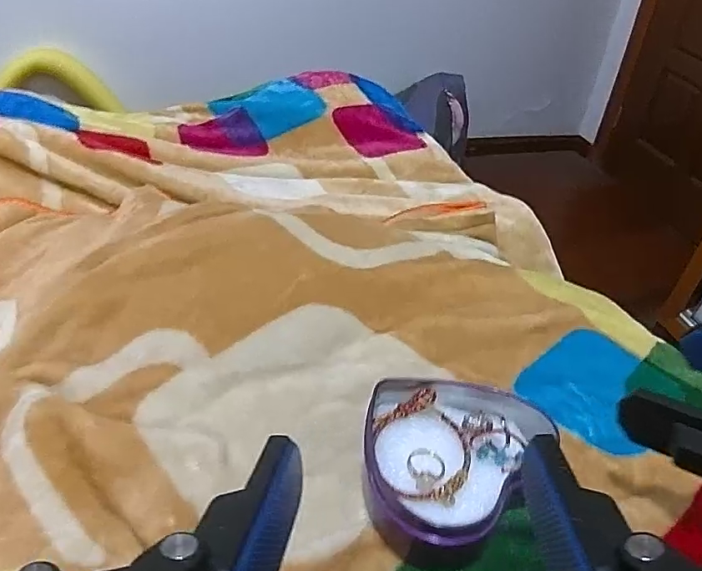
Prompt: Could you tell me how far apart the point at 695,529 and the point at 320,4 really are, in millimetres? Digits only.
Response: 1450

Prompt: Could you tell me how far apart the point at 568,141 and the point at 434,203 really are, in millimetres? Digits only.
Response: 1817

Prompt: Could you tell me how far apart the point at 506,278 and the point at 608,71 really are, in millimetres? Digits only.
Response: 1954

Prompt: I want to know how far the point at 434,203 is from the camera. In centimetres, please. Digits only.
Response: 56.7

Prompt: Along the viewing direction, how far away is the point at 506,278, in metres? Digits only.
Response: 0.391

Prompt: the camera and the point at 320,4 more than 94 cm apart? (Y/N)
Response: Y

